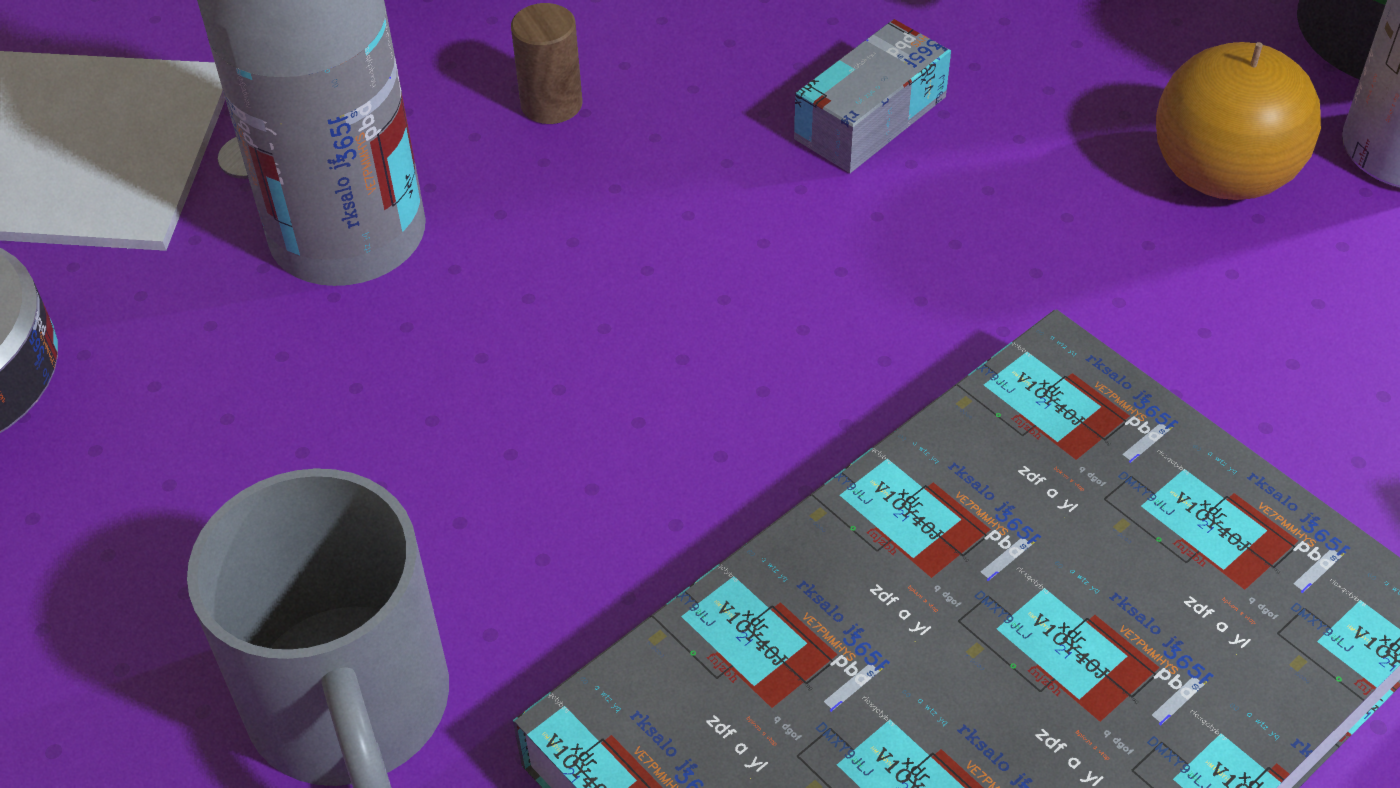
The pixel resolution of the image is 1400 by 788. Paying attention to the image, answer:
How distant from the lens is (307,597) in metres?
0.602

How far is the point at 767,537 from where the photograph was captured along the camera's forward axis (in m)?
0.596

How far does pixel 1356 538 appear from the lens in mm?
591

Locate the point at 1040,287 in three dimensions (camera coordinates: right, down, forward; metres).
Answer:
(0.132, -0.041, 0.705)

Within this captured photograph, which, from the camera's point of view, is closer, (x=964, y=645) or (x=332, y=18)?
(x=964, y=645)

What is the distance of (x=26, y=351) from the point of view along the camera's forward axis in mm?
658

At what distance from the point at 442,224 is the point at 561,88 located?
78mm

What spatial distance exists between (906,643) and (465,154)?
0.305 m

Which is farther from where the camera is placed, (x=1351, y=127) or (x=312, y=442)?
(x=1351, y=127)

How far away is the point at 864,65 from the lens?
0.747m

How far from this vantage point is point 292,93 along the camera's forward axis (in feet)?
2.082

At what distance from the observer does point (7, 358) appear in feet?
2.130

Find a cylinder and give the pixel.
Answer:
(547, 63)

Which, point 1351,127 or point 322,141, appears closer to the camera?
point 322,141

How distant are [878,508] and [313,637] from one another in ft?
0.633

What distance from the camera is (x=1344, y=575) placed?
583 millimetres

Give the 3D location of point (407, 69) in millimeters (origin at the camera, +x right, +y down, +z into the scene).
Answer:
(-127, -141, 792)

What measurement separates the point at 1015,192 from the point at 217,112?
337mm
